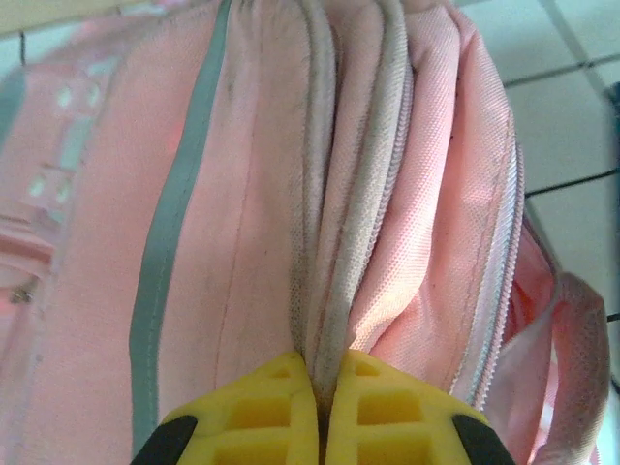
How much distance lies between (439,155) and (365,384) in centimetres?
6.1

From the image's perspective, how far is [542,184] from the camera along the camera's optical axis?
295 millimetres

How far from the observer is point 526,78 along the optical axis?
1.071ft

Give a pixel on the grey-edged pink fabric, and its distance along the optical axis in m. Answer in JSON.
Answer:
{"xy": [320, 242], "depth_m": 0.096}

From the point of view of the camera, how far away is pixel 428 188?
0.099 meters

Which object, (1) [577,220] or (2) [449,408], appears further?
(1) [577,220]

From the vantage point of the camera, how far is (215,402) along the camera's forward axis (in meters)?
0.069

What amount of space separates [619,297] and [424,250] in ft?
0.825

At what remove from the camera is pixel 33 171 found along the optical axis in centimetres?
26.8

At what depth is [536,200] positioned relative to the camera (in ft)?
0.955

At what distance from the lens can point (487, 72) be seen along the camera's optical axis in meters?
0.115

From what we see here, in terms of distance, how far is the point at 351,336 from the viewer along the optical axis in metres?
0.088

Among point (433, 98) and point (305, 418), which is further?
point (433, 98)

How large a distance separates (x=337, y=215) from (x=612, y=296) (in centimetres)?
27.0

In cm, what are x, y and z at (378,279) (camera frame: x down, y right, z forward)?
(1.1, 1.7, 9.2)

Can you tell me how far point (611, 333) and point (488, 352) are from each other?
22.4cm

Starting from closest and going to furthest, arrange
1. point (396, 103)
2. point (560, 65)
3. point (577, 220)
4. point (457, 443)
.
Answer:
point (457, 443) < point (396, 103) < point (577, 220) < point (560, 65)

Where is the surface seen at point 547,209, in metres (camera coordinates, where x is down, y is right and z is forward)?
(-0.019, 0.182, 0.288)
